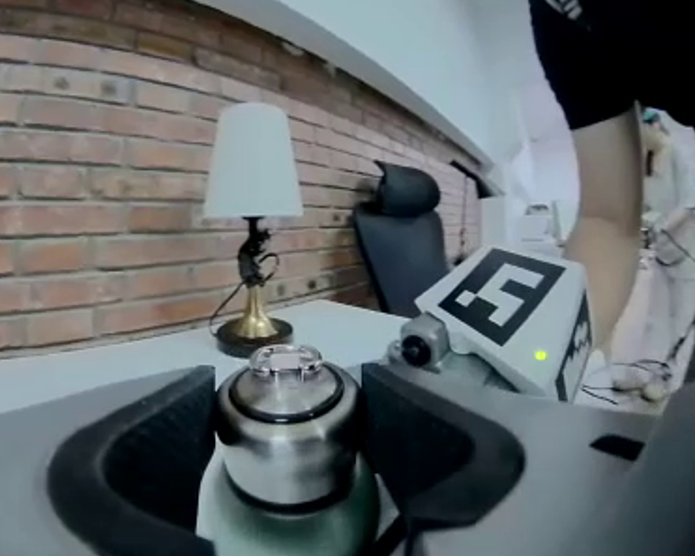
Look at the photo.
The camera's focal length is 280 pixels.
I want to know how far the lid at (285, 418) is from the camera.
Roughly 0.077 m.
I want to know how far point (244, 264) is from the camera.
Roughly 0.408 m.
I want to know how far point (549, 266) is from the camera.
Roughly 0.143 m.
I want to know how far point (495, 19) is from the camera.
Roughly 1.608 m.
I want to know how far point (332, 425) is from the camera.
Roughly 0.081 m.
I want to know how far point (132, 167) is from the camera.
Roughly 0.381 m.
